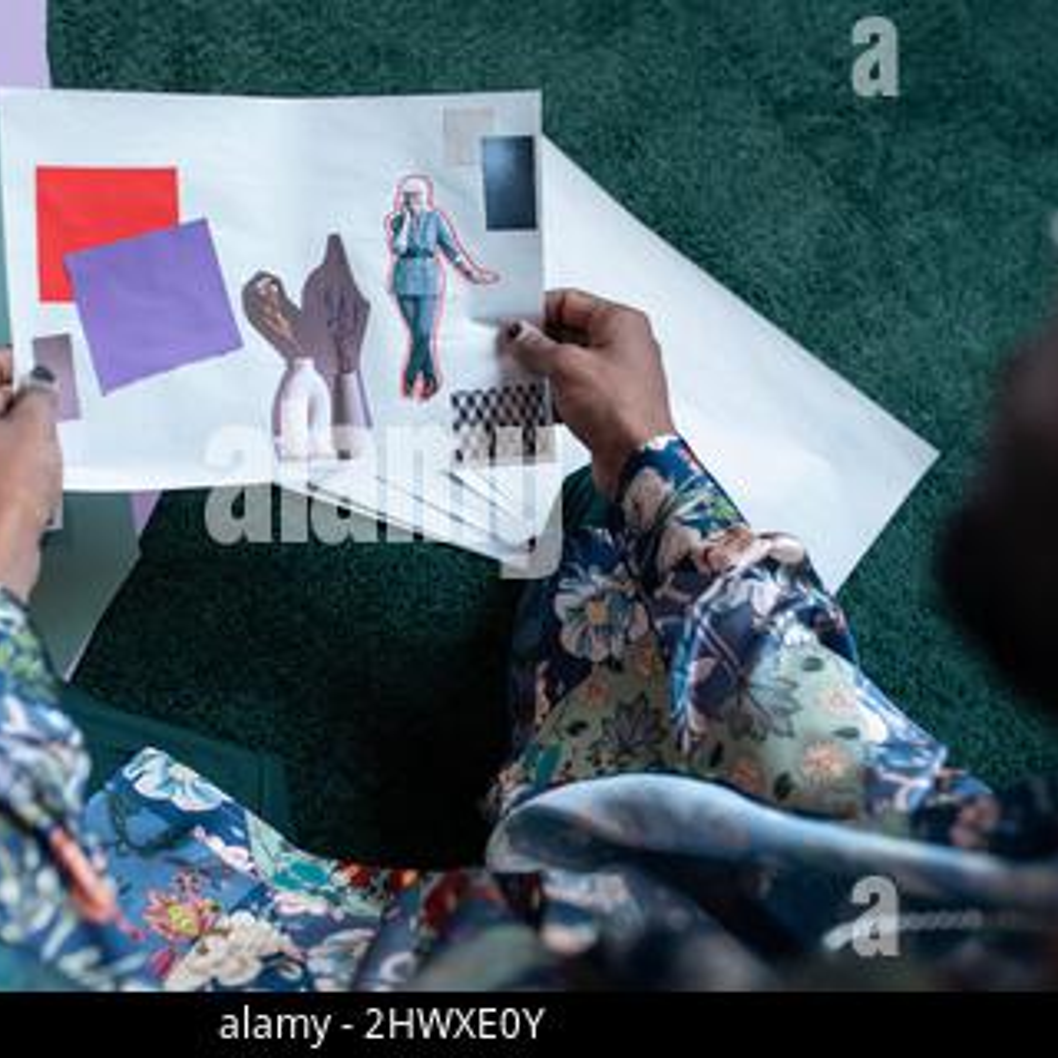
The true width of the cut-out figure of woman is 0.06m.
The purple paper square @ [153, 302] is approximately 0.08m in width.
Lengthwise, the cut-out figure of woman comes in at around 0.13m.
